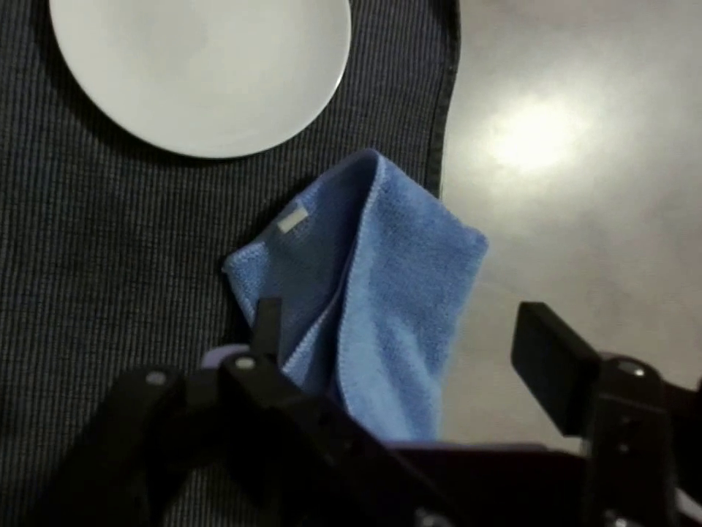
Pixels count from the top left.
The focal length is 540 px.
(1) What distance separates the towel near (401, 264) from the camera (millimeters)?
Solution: 287 mm.
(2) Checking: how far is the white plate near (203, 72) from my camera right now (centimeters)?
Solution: 26.7 cm.
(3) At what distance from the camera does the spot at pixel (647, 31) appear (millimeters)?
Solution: 365 mm.
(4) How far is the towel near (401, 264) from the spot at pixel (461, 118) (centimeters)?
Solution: 9.9 cm.
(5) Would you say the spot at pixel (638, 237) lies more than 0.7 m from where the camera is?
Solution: No.
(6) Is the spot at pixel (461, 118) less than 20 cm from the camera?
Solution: No.
